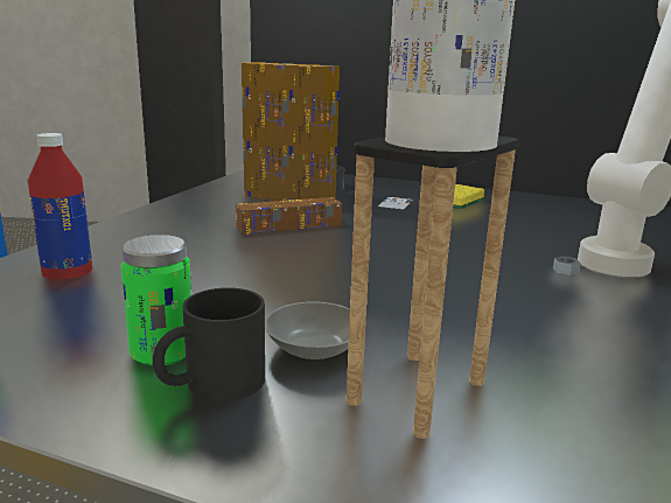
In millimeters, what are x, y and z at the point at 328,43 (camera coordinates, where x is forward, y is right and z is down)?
(1402, -17, -502)

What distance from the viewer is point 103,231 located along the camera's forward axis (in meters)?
0.98

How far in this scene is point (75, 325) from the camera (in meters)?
0.66

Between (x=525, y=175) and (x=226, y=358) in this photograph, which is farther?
(x=525, y=175)

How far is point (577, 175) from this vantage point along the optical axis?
1299 mm

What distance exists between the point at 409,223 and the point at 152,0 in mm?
2008

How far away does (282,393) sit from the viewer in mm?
540

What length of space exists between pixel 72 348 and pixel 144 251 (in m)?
0.15

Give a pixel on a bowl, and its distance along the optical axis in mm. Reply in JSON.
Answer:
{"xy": [310, 329], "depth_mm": 652}

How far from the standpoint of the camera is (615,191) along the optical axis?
0.83 metres

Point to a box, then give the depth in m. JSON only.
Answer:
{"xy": [289, 130], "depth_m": 1.134}

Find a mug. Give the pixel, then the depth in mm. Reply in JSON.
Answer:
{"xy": [218, 344], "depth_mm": 505}

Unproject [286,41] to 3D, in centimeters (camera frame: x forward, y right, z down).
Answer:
(143.6, -12.2, -52.1)

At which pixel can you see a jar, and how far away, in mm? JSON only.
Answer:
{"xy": [154, 294], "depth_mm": 546}

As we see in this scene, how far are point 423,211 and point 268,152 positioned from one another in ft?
2.23

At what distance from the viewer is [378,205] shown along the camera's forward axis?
119.1 centimetres

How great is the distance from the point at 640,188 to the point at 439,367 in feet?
1.39

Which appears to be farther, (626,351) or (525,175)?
(525,175)

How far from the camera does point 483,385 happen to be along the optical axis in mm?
565

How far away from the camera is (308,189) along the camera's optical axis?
3.774 ft
